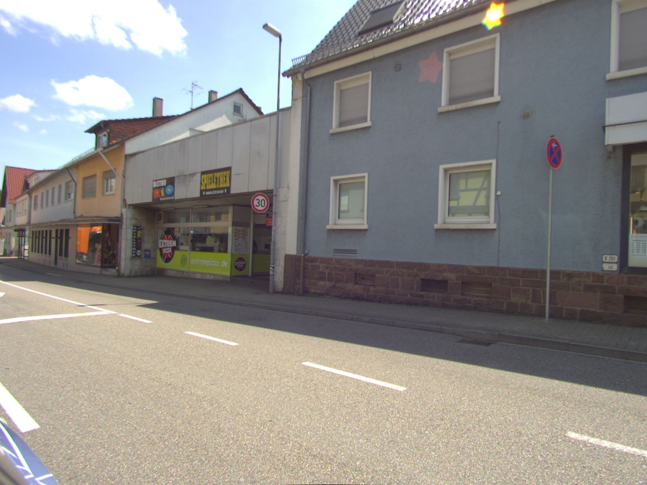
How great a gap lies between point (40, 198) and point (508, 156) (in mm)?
40561

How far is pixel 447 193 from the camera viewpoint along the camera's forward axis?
9528 millimetres

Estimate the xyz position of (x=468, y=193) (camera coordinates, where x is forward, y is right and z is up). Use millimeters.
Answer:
(9259, 3365, 1093)

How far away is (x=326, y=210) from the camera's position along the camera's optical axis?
11688mm

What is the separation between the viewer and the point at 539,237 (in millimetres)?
8065

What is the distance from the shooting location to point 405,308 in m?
9.38

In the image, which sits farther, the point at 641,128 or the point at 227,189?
the point at 227,189

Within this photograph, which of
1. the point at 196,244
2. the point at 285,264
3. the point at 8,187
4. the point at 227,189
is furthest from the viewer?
the point at 8,187

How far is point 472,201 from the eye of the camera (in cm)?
922

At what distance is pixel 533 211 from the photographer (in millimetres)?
8150

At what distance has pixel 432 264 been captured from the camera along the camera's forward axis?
374 inches

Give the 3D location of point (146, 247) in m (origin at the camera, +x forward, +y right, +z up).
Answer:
(21.29, -9.27, -0.23)

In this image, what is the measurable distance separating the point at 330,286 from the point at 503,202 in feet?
16.7

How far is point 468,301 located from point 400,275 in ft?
5.85

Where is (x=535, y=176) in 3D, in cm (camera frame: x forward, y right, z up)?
(815, 434, 131)

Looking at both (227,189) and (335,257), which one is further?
(227,189)

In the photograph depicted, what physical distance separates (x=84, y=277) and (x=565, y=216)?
22364mm

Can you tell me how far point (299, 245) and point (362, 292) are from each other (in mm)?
2683

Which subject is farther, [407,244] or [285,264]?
[285,264]

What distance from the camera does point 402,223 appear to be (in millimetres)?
10065

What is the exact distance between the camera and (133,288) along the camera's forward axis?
15.9 m

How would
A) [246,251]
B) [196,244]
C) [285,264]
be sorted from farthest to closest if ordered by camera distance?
[196,244], [246,251], [285,264]

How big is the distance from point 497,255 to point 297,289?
5937 mm
